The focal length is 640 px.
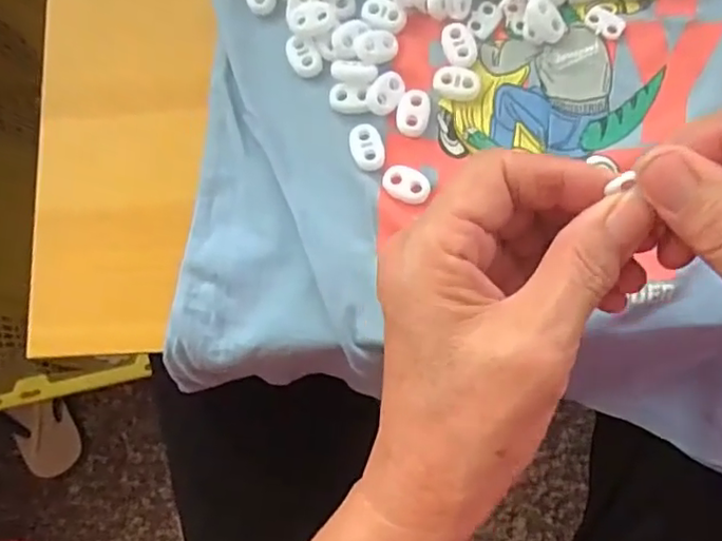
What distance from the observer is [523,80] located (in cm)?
30.4

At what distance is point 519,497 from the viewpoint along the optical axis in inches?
30.25

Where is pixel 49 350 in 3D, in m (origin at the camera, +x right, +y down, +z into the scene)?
(-0.148, 0.038, 0.316)

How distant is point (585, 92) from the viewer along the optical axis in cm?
29.9

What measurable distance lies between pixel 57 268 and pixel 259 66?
138mm

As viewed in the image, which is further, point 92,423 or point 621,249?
point 92,423

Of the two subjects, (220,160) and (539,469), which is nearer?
(220,160)

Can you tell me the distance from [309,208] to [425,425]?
139 millimetres

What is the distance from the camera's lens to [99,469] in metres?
0.84

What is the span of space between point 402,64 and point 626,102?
0.353 ft

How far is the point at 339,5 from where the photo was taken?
0.32m

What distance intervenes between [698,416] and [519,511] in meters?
0.51

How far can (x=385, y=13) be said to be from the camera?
0.31 metres

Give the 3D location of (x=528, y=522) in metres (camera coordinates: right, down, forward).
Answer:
(0.203, 0.306, 0.766)

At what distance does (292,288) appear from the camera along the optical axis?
29.9 cm

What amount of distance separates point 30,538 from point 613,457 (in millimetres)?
770

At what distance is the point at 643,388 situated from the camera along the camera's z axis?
0.32 m

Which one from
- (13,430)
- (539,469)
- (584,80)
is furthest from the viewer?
(13,430)

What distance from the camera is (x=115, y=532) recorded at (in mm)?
839

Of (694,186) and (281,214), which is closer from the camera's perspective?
(694,186)

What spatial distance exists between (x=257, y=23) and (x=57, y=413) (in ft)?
2.26

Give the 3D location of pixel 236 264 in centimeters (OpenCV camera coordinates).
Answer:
(-5.8, -0.3, 30.7)

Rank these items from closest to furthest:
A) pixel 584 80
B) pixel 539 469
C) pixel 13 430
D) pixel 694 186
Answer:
pixel 694 186 → pixel 584 80 → pixel 539 469 → pixel 13 430
